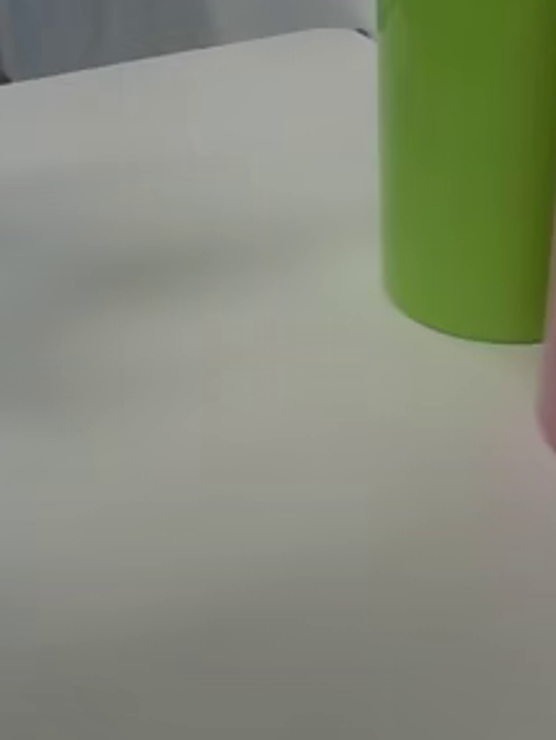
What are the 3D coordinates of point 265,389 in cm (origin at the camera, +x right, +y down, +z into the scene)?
(-0.7, 1.2, 56.5)

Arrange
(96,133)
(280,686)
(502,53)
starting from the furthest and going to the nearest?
(96,133) → (502,53) → (280,686)

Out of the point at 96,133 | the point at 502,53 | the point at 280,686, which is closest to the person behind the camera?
the point at 280,686

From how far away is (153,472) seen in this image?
0.510 m

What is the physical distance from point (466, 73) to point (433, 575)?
250mm

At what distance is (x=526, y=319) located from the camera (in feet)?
1.899

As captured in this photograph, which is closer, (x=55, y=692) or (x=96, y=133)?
(x=55, y=692)

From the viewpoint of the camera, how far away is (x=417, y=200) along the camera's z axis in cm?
57.6

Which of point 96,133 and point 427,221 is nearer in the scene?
point 427,221

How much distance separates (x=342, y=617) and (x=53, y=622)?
12.3cm

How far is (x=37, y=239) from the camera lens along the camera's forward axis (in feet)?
2.420

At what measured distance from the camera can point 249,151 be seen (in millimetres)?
851

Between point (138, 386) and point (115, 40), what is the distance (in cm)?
147.9

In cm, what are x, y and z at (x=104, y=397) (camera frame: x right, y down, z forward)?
(-9.5, 1.6, 56.9)

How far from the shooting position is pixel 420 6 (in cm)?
51.7

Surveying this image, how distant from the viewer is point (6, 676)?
40.4 cm

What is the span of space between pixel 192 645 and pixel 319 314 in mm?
269

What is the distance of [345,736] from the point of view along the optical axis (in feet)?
1.210

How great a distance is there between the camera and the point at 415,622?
41.4cm

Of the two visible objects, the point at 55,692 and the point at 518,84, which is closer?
the point at 55,692

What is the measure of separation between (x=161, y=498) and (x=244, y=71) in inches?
25.01

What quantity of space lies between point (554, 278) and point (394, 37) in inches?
6.33

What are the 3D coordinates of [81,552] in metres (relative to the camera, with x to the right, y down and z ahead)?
(-0.090, 0.084, 0.463)
